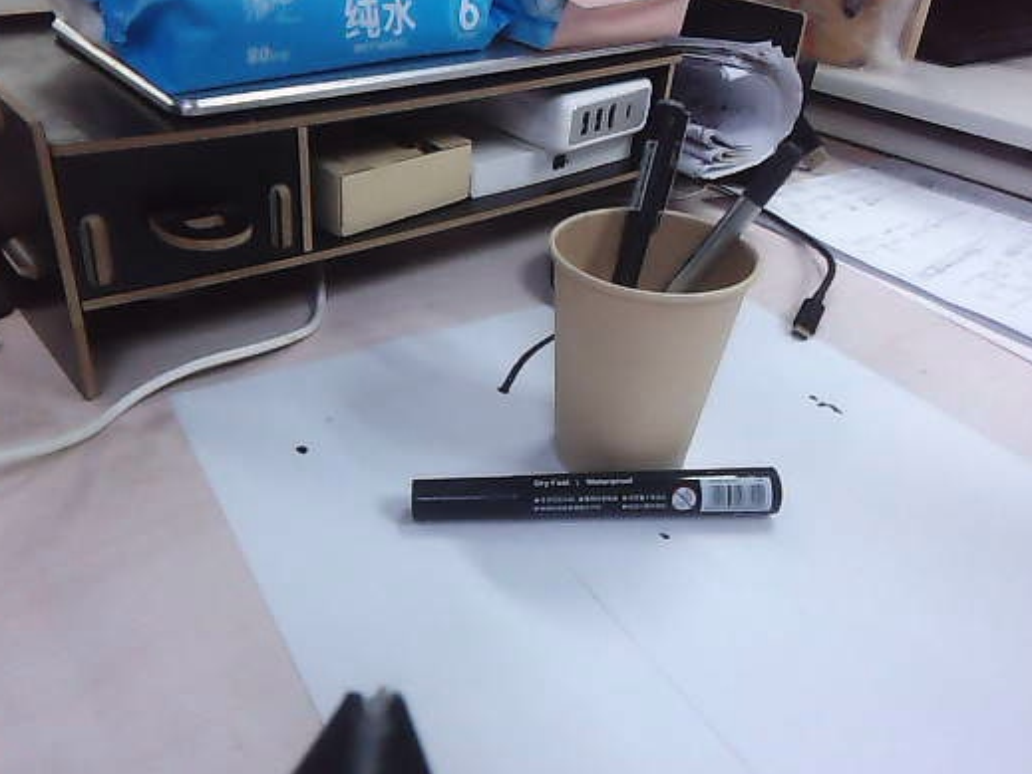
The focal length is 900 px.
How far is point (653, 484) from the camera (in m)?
0.332
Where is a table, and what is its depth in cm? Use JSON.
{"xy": [34, 621], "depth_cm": 28.6}
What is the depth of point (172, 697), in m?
0.264
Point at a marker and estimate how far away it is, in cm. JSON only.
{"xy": [599, 494], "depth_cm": 33.0}
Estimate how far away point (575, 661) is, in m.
0.283
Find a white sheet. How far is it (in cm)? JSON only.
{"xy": [609, 639], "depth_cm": 29.0}
